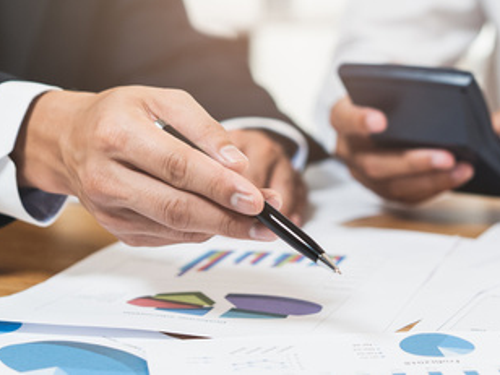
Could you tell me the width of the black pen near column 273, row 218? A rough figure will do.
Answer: 0.01 metres
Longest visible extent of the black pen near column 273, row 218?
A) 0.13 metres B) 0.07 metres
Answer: A
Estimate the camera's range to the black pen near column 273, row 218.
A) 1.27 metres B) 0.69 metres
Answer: B
